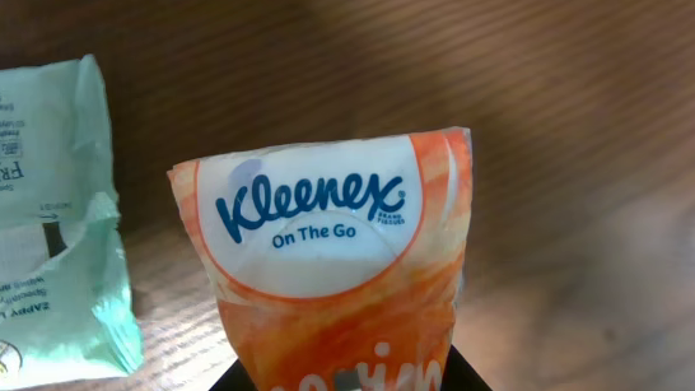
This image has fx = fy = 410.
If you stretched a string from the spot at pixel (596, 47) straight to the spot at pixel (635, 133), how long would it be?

I get 4.0cm.

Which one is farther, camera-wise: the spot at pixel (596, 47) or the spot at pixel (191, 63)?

It's the spot at pixel (596, 47).

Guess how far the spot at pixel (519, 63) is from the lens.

Estimated at 15.1cm.

